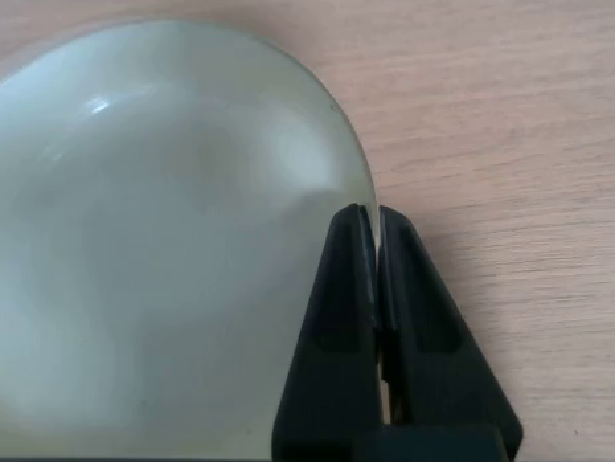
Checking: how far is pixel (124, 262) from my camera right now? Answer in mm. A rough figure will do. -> About 154 mm.
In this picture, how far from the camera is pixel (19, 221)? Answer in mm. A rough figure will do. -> About 162 mm.
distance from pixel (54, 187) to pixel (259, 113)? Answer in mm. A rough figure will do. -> About 80 mm.
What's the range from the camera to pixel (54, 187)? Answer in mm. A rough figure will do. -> About 163 mm.
